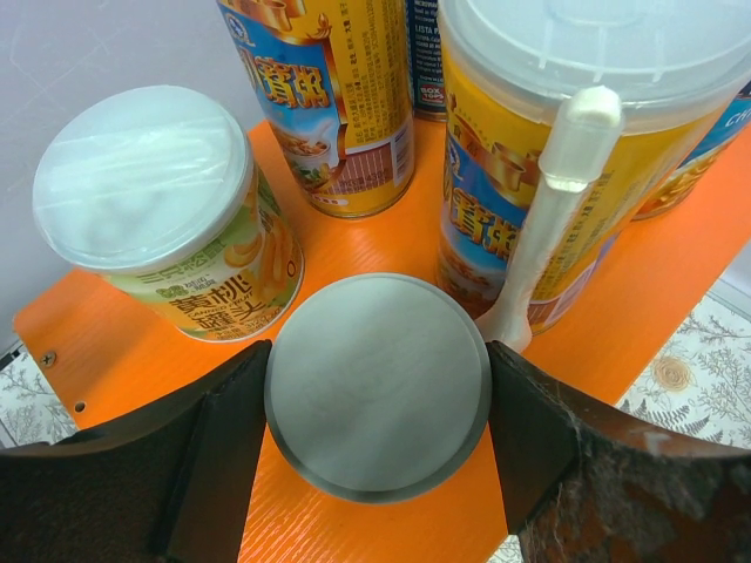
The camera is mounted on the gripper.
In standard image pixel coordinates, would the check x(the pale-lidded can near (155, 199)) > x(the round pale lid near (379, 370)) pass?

no

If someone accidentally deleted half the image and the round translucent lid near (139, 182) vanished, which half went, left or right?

left

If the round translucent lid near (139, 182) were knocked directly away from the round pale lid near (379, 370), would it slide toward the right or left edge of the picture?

left

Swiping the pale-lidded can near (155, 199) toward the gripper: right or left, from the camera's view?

right

